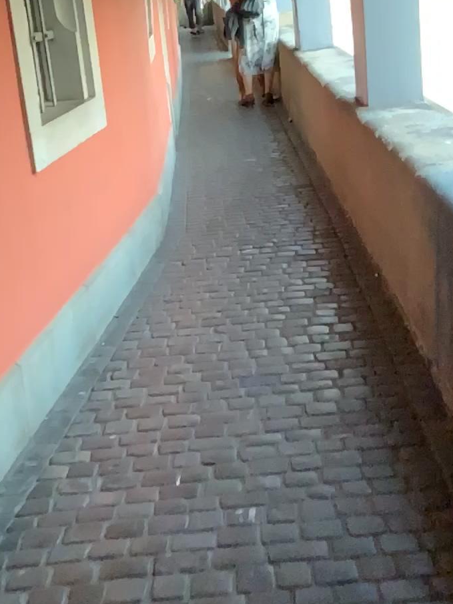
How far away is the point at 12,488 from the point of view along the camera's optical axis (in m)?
2.97

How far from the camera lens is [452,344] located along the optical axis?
3.05 meters

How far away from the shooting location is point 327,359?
3681 mm

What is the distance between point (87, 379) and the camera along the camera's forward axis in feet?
12.2

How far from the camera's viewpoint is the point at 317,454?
299 centimetres

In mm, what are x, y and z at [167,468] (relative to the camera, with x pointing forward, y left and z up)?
(3001, 166, -473)

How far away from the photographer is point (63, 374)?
371 cm

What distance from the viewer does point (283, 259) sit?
4862mm

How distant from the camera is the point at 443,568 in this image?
2.37 m

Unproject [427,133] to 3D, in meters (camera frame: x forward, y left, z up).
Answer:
(4.17, -0.78, 0.65)

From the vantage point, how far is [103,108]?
4.39 meters
